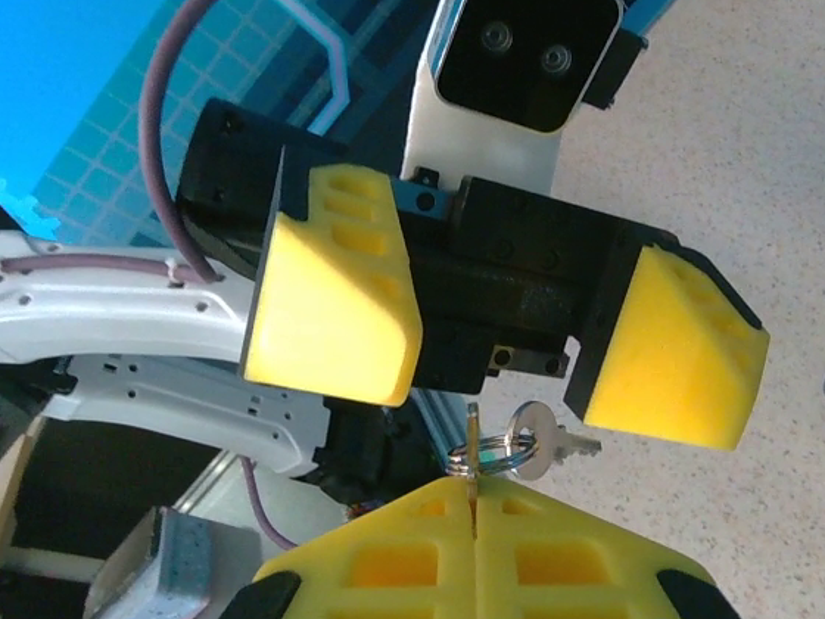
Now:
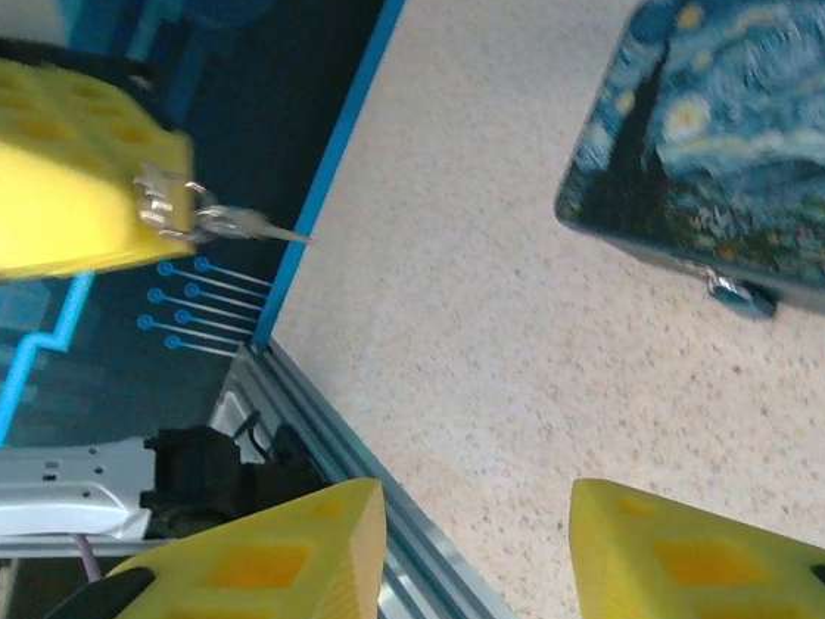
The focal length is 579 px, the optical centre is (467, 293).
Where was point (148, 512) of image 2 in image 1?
[315, 465]
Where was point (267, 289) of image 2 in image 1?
hidden
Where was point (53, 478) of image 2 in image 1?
[255, 412]
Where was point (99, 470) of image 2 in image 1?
[288, 416]
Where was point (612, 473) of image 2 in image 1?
[772, 617]
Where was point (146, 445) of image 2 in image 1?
[324, 403]
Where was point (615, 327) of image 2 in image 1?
[814, 485]
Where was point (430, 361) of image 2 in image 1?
hidden
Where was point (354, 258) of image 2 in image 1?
hidden
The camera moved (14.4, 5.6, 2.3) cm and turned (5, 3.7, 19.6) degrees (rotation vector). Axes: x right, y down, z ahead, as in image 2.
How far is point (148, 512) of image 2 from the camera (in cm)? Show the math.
Match in image 1: (315, 465)
Lens distortion: small
Without the rotation = (315, 465) rotated by (-5, -3.7, -19.6) degrees = (348, 574)
Parallax in x = 348 - 148 = 200 px
Pixels from centre = 348 - 467 = -119 px
Depth = (focal length * move right - pixels from centre * move ahead) / parallax = (579 * 14.4 - (-119) * 2.3) / 200 = (8337.6 - (-273.7)) / 200 = 8611.3 / 200 = 43.1 cm
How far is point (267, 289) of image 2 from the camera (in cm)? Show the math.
Match in image 1: hidden, so can't triangulate
Depth ~ 79.9 cm
